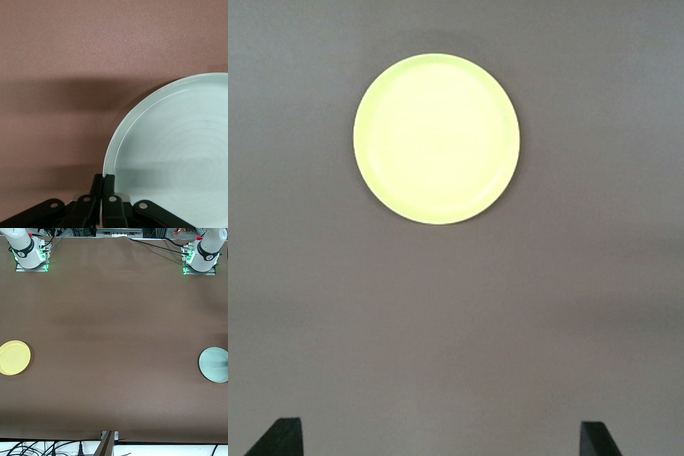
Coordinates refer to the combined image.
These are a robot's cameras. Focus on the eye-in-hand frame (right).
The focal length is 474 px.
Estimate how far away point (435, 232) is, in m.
0.574
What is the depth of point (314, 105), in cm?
53.5
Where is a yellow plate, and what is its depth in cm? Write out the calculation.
Position in the image: (435, 138)
Opposite edges: (436, 54), (436, 223)
Size in pixels = 223 − 54 = 169 px
Actual size ≈ 18.8 cm
Distance from the camera = focal length × actual size ÷ size in pixels = 474 × 18.8 ÷ 169 = 52.7 cm
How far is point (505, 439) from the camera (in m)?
0.652
